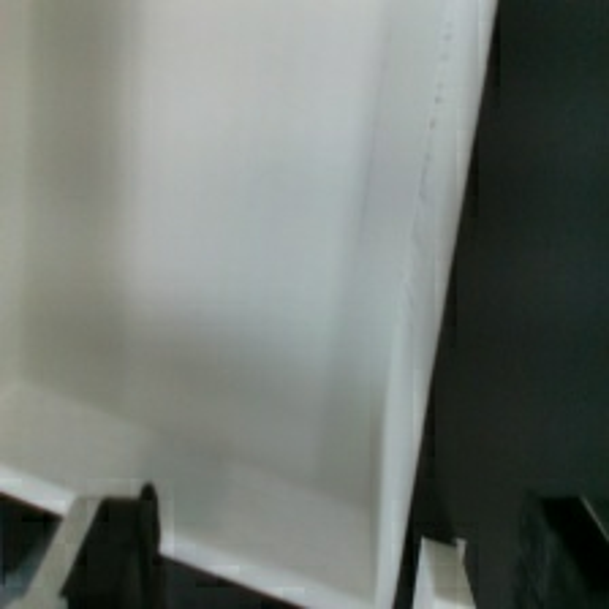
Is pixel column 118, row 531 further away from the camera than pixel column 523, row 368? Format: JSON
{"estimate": false}
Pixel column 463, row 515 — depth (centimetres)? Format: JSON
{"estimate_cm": 23.4}
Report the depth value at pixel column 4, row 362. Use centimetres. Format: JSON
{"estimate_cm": 23.0}
